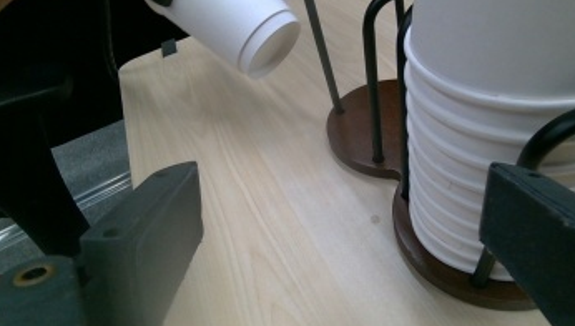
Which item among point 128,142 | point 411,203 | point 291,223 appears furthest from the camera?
point 128,142

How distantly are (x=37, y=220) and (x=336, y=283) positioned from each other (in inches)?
17.20

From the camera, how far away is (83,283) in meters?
0.066

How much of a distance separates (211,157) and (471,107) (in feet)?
0.788

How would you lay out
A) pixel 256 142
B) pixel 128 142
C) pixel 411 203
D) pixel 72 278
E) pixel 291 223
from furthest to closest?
pixel 128 142, pixel 256 142, pixel 291 223, pixel 411 203, pixel 72 278

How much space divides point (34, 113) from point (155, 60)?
161 mm

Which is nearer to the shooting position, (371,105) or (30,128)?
(371,105)

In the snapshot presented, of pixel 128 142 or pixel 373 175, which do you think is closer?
pixel 373 175

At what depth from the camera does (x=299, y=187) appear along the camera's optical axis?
268 mm

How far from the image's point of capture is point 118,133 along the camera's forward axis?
153.0 cm

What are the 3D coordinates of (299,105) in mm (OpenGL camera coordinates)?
(12, 54, -338)

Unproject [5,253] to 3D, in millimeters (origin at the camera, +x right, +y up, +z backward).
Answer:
(-924, -298, -1241)

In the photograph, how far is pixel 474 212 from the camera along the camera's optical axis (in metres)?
0.147

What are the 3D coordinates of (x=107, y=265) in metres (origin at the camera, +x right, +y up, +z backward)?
(-0.032, -0.018, -0.065)

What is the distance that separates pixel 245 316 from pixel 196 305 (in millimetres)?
33

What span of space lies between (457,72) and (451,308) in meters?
0.130

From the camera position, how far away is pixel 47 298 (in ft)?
0.187

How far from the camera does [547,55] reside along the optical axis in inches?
3.68

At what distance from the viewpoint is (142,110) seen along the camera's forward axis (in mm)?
406

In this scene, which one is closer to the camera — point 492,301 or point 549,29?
point 549,29

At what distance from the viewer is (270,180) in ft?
0.921

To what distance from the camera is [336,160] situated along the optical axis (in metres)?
0.277

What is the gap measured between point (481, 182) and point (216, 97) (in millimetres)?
303
